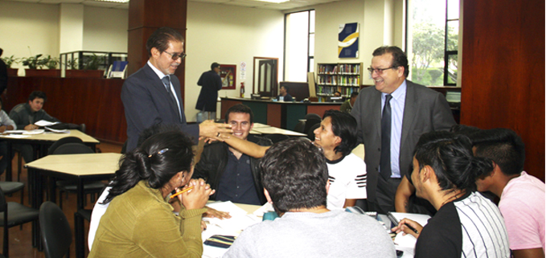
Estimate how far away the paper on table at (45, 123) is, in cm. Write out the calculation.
Edge pixels: (34, 123), (59, 123)
Real span ≈ 35.0 cm
Apparent span = 59 − 34 = 25 px
Focal length ≈ 430 px
Depth = focal length × real span ÷ apparent span = 430 × 35.0 ÷ 25 = 602.0 cm
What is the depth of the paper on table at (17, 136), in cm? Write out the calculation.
Edge pixels: (0, 135), (30, 136)
Real span ≈ 36.7 cm
Apparent span = √((30 − 0)² + (136 − 135)²) = 30 px
Depth = focal length × real span ÷ apparent span = 430 × 36.7 ÷ 30 = 526.0 cm
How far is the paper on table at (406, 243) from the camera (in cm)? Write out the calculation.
Edge pixels: (402, 232), (402, 257)
Real span ≈ 11.3 cm
Apparent span = 257 − 232 = 25 px
Depth = focal length × real span ÷ apparent span = 430 × 11.3 ÷ 25 = 194.4 cm
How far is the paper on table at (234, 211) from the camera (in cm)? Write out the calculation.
Edge pixels: (203, 217), (257, 222)
Real span ≈ 27.4 cm
Apparent span = √((257 − 203)² + (222 − 217)²) = 54 px
Depth = focal length × real span ÷ apparent span = 430 × 27.4 ÷ 54 = 218.2 cm
